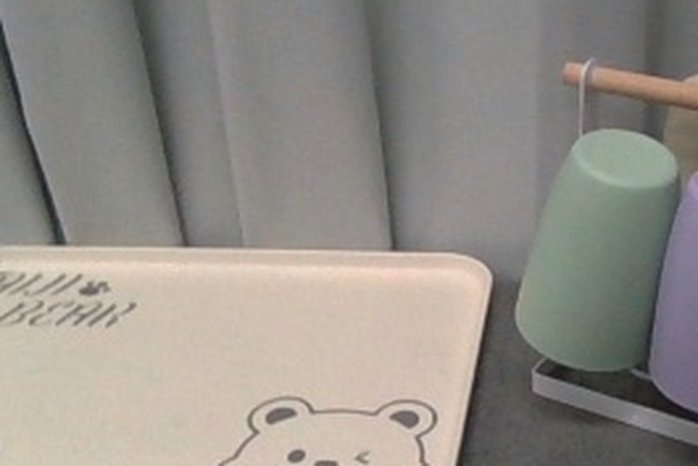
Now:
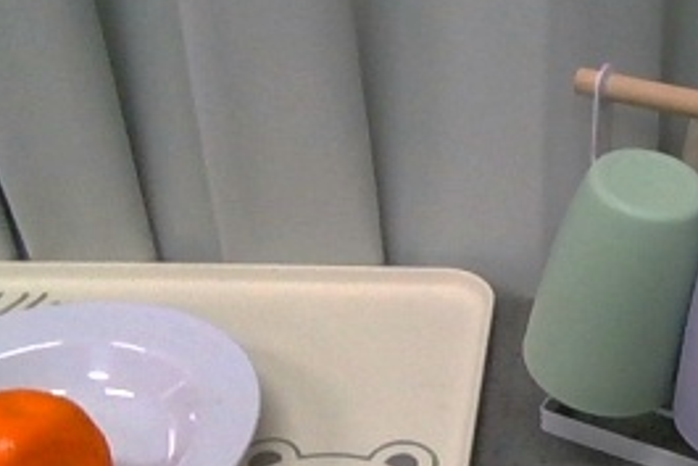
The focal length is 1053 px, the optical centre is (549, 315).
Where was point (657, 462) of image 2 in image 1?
[637, 418]
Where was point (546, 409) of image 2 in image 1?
[537, 372]
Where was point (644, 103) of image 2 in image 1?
[624, 93]
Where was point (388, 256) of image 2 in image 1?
[396, 241]
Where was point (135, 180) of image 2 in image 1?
[165, 170]
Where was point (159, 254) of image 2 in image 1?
[185, 239]
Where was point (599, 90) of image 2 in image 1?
[584, 82]
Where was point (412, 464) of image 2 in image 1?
[413, 419]
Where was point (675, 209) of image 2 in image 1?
[648, 179]
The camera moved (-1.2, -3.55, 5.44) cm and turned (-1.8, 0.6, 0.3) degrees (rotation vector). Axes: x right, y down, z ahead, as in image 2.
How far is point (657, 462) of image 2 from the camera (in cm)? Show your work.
Same point in image 1: (637, 418)
Lens distortion: small
With the camera's turn undone = (637, 418) rotated by (1.8, -0.6, -0.3) degrees = (626, 384)
Parallax in y = 384 − 462 = -78 px
Pixels from centre = 384 − 315 = 69 px
Depth = (focal length × move down − pixels from centre × move ahead) ÷ parallax = (1053 × (-3.55) − 69 × 5.44) ÷ (-78) = (-3738.15 − 375.36) ÷ (-78) = -4113.51 ÷ (-78) = 52.7 cm
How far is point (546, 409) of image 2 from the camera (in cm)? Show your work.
Same point in image 1: (537, 372)
Lens distortion: small
With the camera's turn undone = (537, 372) rotated by (1.8, -0.6, -0.3) degrees = (526, 339)
Parallax in y = 339 − 409 = -70 px
Pixels from centre = 339 − 315 = 24 px
Depth = (focal length × move down − pixels from centre × move ahead) ÷ parallax = (1053 × (-3.55) − 24 × 5.44) ÷ (-70) = (-3738.15 − 130.56) ÷ (-70) = -3868.71 ÷ (-70) = 55.3 cm
